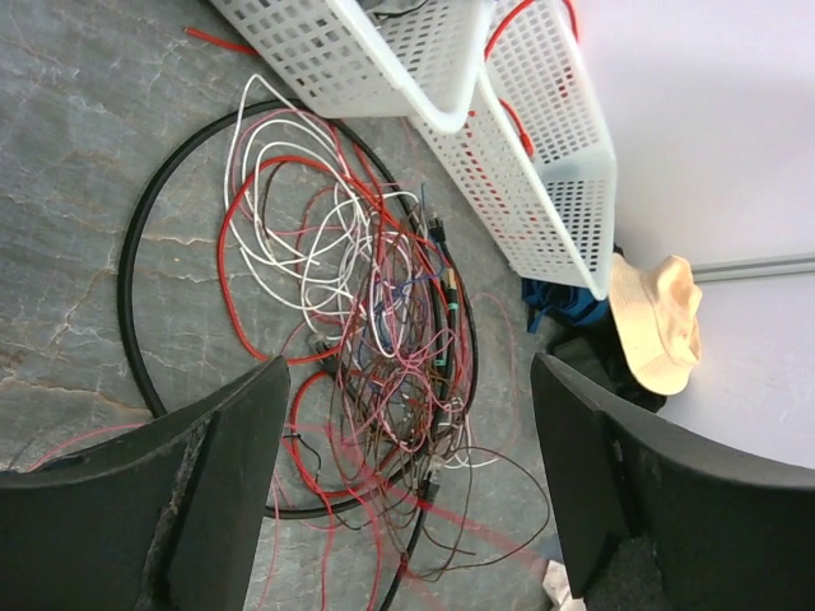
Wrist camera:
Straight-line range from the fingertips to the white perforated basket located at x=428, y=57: 11.6 inches.
